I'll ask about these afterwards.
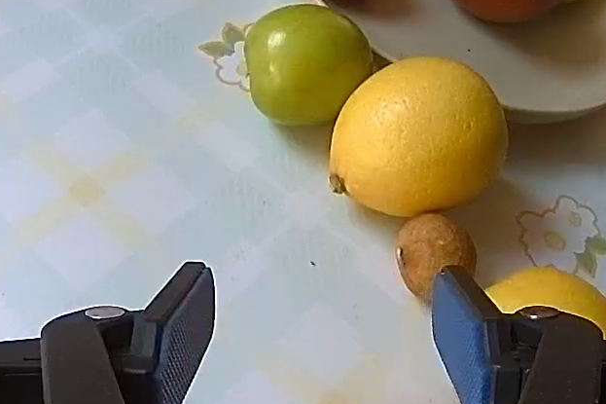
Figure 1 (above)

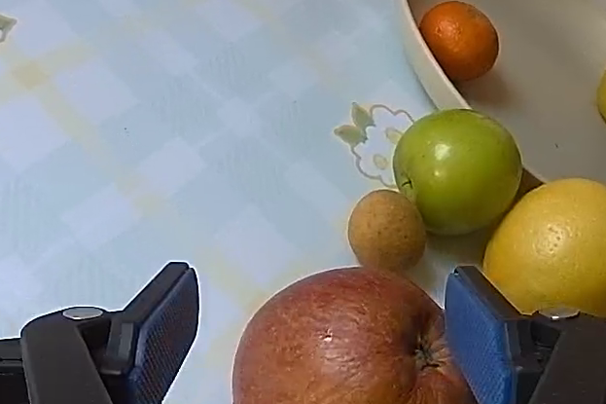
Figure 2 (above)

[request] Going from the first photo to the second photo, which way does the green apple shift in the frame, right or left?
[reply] Right
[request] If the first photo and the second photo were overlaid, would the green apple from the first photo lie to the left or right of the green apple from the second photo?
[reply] Left
